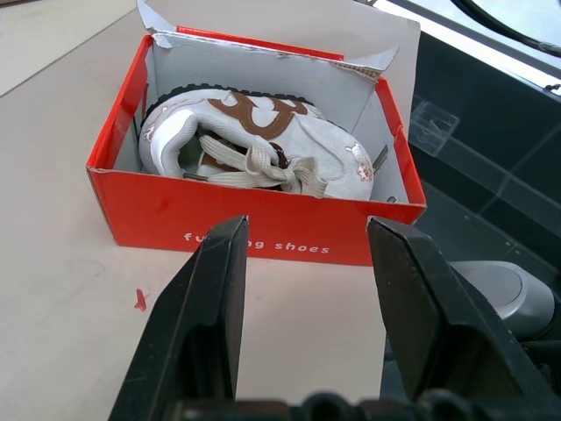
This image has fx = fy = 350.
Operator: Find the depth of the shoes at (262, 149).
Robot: Depth: 212 mm.
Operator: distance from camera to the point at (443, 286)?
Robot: Looks like 65 mm.
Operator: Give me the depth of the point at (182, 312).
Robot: 62 mm.
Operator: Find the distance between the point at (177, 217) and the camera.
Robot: About 217 mm.
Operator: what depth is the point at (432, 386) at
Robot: Depth: 68 mm.
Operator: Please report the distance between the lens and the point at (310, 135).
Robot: That's 242 mm.
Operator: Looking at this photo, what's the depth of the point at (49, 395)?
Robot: The depth is 183 mm.
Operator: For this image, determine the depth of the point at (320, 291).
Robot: Somewhere near 248 mm.
